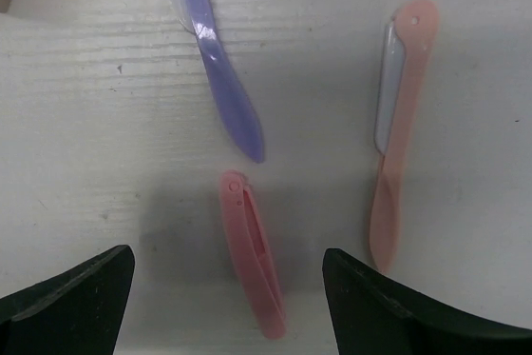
Q: Which way would a fan aimed from the pink stick seen at (254,260) at the peach stick seen at (397,140) push the air, left or right as seen by the camera?
A: right
Q: Reading the image from its top edge downward, does the pink stick seen at (254,260) come before the peach stick seen at (397,140)?
A: no
Q: If this camera image were flipped horizontally twice, which side of the pink stick seen at (254,260) would the peach stick seen at (397,140) be on: left or right?
A: right
Q: Printing this photo line by line beginning at the top, would the peach stick seen at (397,140) start printing later than the pink stick seen at (254,260)?
A: no
